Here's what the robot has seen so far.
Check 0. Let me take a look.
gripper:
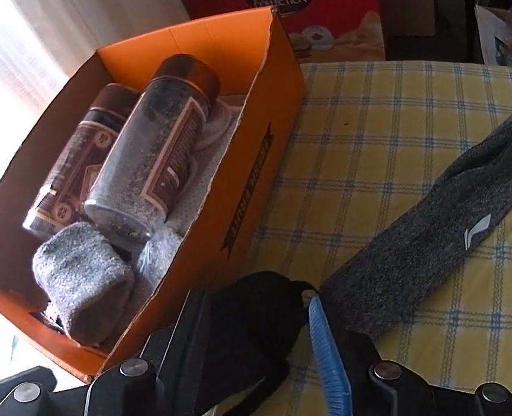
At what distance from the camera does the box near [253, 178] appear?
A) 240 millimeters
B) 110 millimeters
A

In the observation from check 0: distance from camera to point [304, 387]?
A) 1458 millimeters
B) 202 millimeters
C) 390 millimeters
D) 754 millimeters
B

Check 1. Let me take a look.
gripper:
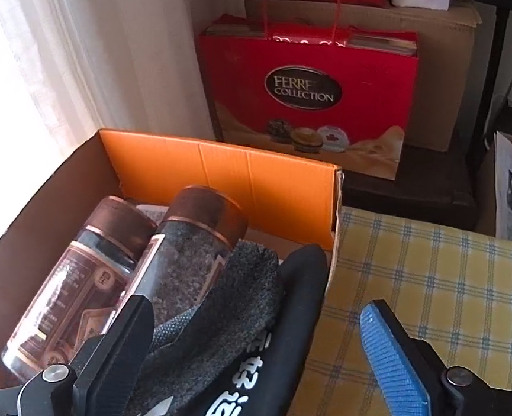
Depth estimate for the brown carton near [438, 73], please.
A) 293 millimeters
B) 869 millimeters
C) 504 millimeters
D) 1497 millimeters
C

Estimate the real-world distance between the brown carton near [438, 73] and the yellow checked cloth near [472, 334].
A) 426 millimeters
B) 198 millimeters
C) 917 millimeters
A

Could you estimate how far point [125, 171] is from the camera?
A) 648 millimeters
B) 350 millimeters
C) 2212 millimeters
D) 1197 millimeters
B

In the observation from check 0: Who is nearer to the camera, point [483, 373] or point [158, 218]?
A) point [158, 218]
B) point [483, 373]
B

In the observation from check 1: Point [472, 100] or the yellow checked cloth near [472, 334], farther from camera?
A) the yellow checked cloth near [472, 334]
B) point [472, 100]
B

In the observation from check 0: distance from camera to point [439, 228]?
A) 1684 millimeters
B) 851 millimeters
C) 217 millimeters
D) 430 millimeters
C

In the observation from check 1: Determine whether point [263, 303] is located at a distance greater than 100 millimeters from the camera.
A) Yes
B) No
A

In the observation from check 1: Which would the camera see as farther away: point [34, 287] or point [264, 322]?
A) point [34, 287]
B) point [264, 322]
A

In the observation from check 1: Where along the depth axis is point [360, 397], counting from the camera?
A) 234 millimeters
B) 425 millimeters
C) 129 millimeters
A

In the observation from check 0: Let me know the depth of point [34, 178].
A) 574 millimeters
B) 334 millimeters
B

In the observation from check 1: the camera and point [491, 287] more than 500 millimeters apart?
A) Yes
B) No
B

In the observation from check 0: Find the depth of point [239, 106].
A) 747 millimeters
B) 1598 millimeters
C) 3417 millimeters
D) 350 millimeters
D

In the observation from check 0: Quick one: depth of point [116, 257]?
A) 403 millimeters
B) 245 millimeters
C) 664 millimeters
B

